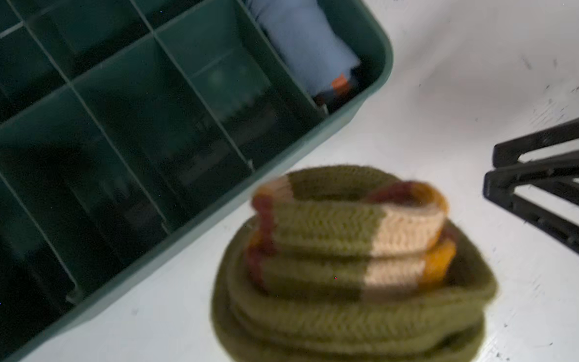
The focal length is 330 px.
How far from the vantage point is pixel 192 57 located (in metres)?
0.284

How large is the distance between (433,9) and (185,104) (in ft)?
0.820

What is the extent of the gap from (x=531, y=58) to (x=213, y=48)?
0.307m

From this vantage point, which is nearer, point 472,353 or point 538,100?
point 472,353

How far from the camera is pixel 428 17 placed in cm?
31.7

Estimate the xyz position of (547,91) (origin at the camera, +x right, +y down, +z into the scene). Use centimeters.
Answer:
(26.1, -8.5, 30.2)

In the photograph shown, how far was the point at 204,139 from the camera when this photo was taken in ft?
0.967

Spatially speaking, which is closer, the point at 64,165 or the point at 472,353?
the point at 472,353

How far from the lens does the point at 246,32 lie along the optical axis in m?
0.277

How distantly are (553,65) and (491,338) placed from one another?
0.861 ft

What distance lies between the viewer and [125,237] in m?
0.281

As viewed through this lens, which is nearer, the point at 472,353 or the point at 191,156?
the point at 472,353

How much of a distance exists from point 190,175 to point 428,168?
0.683ft

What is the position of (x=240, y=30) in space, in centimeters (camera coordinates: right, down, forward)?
(-3.7, -11.4, 28.7)

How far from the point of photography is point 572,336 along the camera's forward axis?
10.24 inches

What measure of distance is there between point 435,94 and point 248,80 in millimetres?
174

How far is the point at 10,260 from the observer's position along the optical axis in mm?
272

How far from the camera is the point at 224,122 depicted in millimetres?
297

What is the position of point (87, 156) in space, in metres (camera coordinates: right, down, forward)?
(-0.158, -0.017, 0.294)

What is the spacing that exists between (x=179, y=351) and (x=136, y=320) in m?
0.040

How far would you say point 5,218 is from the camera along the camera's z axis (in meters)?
0.281

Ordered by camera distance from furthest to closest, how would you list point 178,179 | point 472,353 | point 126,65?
point 178,179
point 126,65
point 472,353

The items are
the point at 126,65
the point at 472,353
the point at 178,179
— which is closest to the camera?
the point at 472,353
